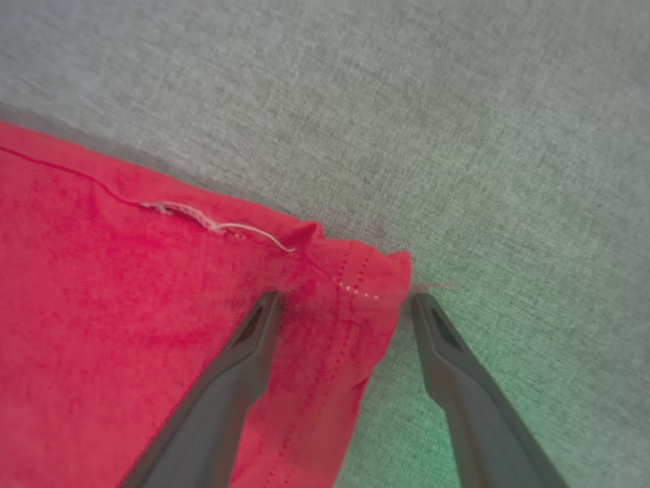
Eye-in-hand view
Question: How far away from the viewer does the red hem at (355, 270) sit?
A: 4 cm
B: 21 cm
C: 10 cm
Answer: C

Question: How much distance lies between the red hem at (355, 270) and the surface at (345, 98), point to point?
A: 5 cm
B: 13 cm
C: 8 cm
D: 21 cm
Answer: A

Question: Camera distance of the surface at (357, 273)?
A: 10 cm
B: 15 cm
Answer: A

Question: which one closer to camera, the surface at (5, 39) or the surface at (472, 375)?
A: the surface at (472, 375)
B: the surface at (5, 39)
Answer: A

